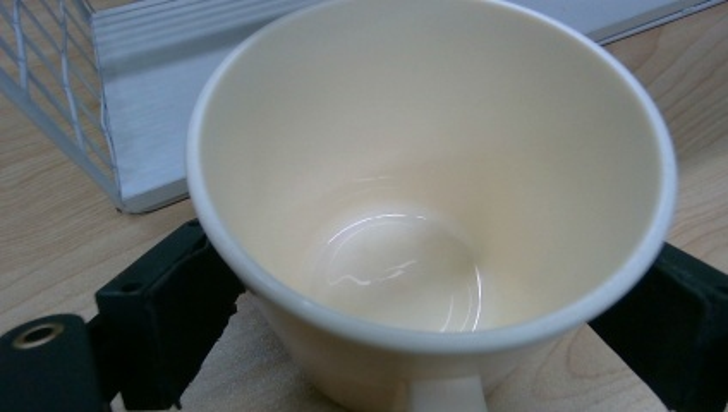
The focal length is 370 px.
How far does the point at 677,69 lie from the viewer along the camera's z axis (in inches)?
8.33

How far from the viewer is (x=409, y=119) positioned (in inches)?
4.38

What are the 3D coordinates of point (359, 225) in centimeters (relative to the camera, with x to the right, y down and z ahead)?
(-0.2, 0.7, 14.0)

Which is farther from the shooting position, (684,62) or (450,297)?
(684,62)

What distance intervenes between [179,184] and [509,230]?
0.13m

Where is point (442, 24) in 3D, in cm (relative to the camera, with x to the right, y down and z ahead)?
(1.9, -4.5, 9.1)

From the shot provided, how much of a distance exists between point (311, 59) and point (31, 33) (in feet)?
0.85

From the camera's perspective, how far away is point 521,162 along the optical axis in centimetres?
9.9

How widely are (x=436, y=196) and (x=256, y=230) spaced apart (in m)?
0.07

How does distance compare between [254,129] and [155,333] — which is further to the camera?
[254,129]

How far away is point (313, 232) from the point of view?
0.13 m

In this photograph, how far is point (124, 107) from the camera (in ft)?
0.58

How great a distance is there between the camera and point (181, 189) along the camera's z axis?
0.16m

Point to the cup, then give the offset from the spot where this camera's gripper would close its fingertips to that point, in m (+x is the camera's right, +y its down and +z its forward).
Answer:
(430, 187), offset (0.014, -0.014, 0.019)

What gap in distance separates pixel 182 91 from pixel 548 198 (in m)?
0.17

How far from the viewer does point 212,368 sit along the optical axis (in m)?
0.13

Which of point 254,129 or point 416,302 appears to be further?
point 416,302

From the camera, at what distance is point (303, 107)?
0.10 metres
